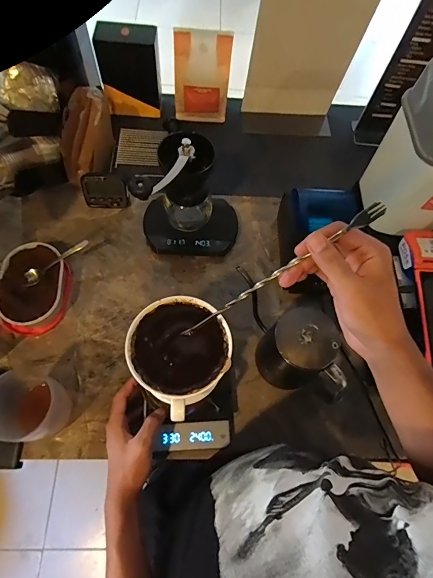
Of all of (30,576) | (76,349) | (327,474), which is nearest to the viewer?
(327,474)

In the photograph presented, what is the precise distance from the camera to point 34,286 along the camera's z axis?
23.23 inches

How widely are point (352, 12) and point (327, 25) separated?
4.7cm

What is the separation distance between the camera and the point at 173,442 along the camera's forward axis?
510 millimetres

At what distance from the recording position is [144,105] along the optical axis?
767mm

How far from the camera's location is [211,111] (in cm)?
78.5

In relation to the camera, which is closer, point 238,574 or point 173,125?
point 238,574

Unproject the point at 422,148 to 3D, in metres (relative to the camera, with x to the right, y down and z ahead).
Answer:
(0.256, -0.176, 0.434)

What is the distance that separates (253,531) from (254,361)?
1.104 feet

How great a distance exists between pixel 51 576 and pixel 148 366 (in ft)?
4.313

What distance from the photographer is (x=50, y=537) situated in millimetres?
1231

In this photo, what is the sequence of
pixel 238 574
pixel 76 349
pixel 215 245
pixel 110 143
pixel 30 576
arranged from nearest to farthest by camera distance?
pixel 238 574 → pixel 76 349 → pixel 215 245 → pixel 110 143 → pixel 30 576

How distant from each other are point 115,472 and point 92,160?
54.5 cm

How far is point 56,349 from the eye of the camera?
1.896 feet

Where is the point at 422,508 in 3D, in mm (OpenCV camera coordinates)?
(138, 147, 234)

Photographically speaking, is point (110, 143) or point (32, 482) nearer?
point (110, 143)

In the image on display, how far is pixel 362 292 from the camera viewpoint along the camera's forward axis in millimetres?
300

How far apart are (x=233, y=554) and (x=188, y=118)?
795 millimetres

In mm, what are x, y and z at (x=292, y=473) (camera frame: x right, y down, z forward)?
(71, 172, 323)

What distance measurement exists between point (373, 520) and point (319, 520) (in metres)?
0.037

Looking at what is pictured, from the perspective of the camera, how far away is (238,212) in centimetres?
71.8

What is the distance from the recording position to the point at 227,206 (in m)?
0.681
